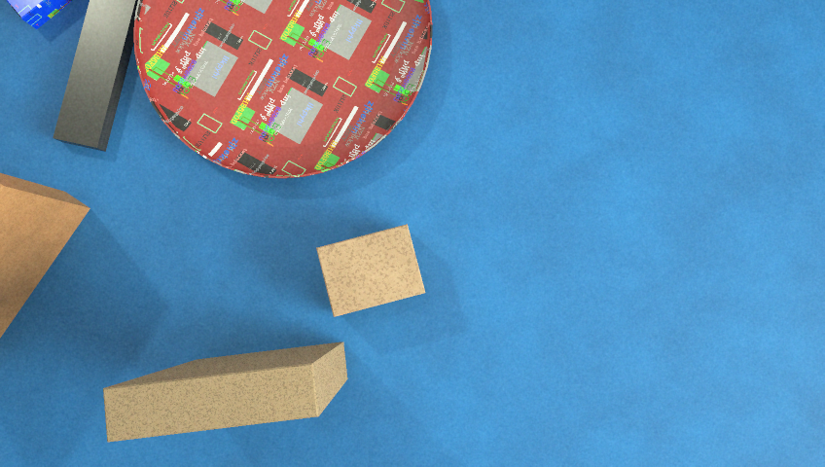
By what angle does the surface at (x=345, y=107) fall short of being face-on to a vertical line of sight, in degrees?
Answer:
0
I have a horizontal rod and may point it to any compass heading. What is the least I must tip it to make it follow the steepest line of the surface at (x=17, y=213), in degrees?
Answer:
90
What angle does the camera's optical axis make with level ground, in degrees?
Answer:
85
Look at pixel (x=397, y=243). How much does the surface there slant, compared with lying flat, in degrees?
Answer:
0
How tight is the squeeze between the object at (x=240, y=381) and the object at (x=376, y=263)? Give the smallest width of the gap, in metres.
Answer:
0.020
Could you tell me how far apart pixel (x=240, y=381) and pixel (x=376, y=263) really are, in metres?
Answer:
0.142
